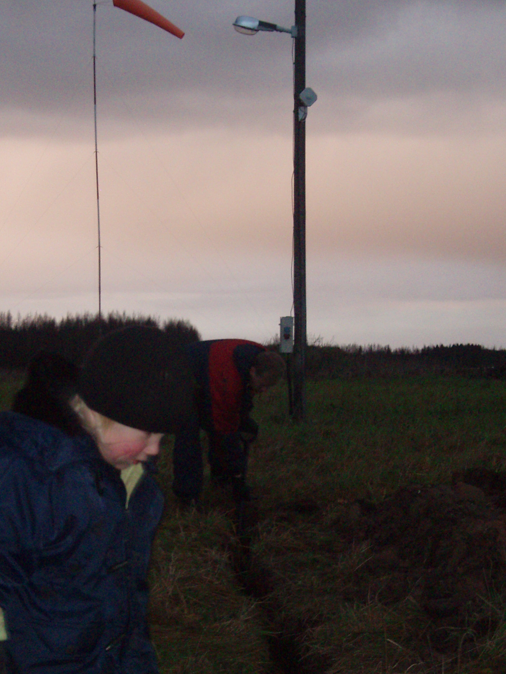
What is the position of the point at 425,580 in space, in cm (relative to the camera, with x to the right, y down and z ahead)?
(101, 142, 521)

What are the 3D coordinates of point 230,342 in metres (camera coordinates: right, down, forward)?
(-0.20, 0.05, 7.84)

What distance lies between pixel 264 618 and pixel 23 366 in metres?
32.9

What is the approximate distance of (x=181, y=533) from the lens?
6523 mm

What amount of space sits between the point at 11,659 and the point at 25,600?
0.16 meters

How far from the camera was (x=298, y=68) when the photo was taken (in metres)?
12.7

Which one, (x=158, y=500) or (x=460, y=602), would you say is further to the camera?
(x=460, y=602)

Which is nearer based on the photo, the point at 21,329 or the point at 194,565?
the point at 194,565

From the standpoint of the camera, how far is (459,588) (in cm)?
480

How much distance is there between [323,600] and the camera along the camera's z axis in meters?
5.26

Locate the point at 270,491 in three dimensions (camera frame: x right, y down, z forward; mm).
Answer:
(168, 1464, 8455)

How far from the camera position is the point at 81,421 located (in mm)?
2471

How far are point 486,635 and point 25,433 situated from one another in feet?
9.30

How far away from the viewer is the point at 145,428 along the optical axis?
7.84 ft

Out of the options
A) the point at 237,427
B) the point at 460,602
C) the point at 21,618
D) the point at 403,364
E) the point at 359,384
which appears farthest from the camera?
the point at 403,364

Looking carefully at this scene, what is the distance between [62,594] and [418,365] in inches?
879

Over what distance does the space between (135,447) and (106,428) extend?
0.10 meters

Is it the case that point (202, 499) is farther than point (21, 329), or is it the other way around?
point (21, 329)

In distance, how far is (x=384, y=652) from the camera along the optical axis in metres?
4.34

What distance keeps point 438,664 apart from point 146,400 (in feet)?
8.06

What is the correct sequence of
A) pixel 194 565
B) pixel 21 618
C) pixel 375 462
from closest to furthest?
1. pixel 21 618
2. pixel 194 565
3. pixel 375 462

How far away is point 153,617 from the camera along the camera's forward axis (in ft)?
15.8

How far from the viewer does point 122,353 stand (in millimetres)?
2417
